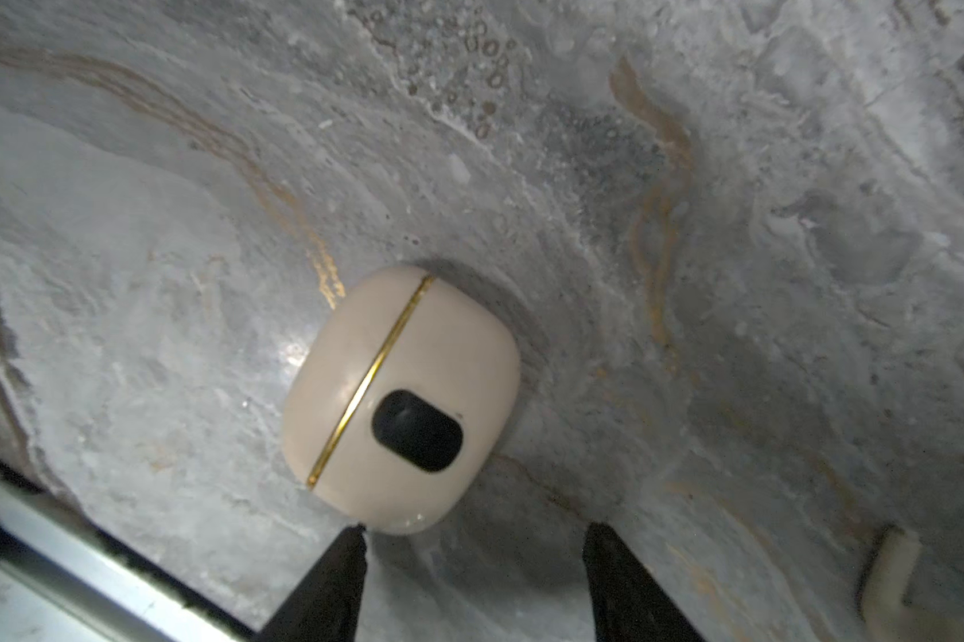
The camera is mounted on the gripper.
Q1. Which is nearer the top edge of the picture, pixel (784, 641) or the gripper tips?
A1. The gripper tips.

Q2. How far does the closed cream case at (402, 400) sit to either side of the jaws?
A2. Left 1.4 cm.

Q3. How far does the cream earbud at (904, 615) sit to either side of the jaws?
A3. Right 11.0 cm.

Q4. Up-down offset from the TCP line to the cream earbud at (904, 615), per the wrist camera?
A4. Down 1.8 cm.

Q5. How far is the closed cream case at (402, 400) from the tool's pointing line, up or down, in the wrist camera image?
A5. Up 4.0 cm.

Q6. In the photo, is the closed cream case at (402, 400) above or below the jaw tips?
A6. Above.

